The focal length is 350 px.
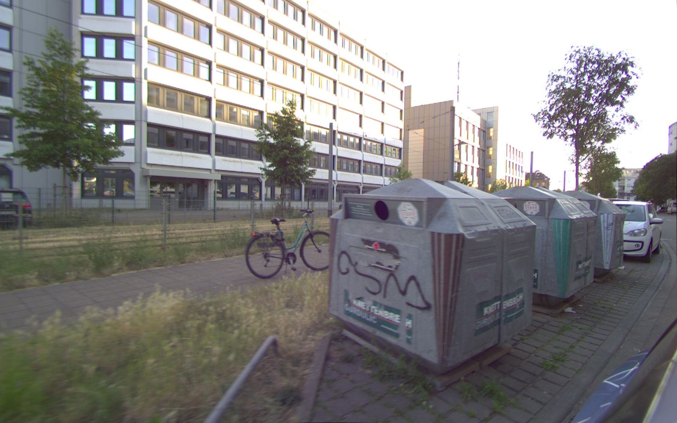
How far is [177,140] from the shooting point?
29780mm

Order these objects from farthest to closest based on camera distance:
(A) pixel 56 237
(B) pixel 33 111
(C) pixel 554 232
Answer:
(B) pixel 33 111
(A) pixel 56 237
(C) pixel 554 232

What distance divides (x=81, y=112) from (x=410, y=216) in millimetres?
18086

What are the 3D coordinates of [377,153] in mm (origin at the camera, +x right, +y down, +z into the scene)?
(6573, -7892, 53509)

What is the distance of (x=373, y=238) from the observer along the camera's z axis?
3136 mm

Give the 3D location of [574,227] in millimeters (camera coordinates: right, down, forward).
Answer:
(3001, 245, 4373)

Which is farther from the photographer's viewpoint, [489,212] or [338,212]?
[338,212]

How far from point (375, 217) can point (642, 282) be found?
20.2ft

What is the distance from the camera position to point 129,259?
6.70 m

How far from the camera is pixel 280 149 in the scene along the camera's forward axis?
26149 millimetres

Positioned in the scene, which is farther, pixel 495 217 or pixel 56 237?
pixel 56 237

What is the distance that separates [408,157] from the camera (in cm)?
7688

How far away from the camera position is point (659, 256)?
9170mm

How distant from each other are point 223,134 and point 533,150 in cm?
3199

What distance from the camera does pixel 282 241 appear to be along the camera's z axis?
6066 millimetres

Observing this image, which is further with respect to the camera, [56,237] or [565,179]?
[565,179]

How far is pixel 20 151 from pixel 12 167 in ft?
54.4

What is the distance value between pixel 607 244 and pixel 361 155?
146ft

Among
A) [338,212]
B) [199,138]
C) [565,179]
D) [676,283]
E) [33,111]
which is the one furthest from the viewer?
[565,179]

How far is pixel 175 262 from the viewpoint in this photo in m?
6.81

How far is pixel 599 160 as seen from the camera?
24.0 metres

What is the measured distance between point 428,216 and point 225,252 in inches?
245

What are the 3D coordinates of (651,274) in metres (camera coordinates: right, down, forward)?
(6.24, 1.27, 6.89)
